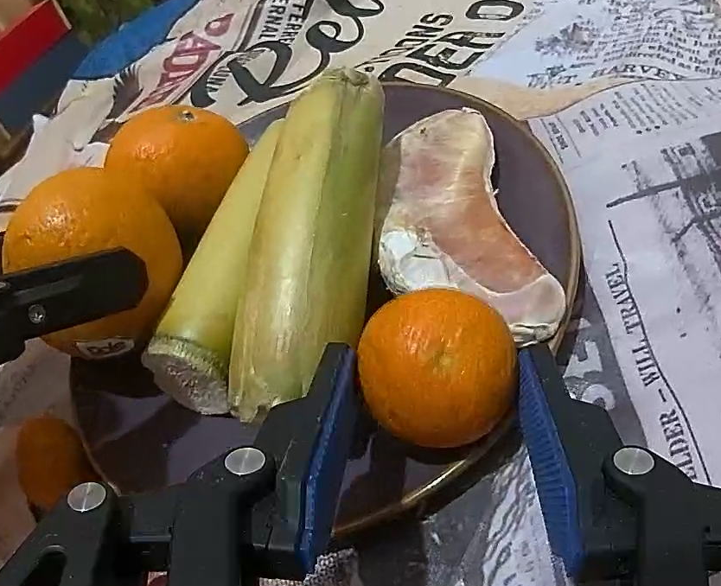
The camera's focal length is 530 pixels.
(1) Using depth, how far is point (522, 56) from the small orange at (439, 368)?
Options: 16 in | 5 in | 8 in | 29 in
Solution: 8 in
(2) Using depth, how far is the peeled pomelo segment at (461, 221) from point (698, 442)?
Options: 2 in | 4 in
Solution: 4 in
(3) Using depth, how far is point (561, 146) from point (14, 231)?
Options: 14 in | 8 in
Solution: 8 in
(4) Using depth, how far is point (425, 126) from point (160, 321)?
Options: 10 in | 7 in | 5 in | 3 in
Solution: 5 in
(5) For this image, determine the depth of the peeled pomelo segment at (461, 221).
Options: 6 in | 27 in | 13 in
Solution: 6 in
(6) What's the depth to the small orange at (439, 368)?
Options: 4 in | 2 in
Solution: 4 in
